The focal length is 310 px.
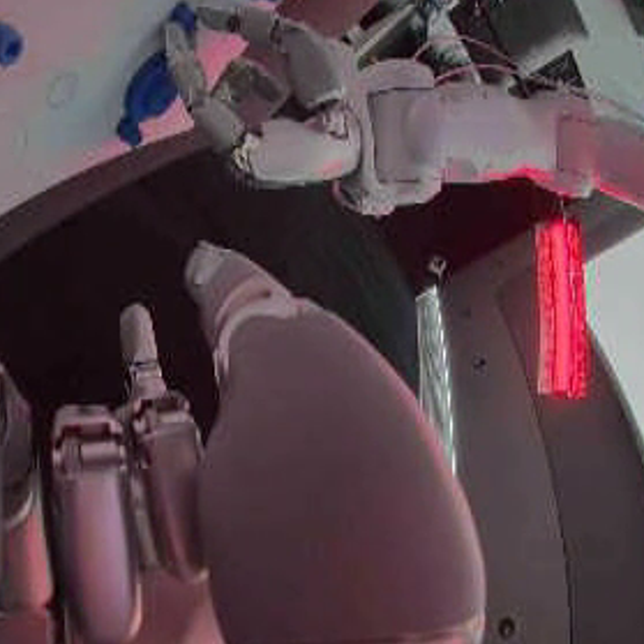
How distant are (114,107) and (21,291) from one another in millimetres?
167

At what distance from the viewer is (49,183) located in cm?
17.9

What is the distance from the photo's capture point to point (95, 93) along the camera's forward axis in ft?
0.539

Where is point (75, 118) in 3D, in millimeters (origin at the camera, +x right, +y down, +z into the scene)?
(-166, -129, 162)

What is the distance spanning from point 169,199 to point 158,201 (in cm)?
2.6

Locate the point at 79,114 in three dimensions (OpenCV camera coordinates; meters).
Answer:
(-0.162, -0.132, 0.163)

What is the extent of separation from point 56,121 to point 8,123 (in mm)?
43

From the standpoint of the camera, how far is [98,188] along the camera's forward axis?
0.982ft

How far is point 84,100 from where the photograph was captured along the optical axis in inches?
6.20

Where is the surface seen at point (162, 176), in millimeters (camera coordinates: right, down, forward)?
(-231, -189, 420)

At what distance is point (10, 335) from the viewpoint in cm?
18.4

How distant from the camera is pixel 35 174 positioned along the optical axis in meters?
0.156

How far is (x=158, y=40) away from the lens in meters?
0.184

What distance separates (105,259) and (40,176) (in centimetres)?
14.9

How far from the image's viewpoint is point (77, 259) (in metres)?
0.266

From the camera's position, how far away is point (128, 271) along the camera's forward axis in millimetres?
332
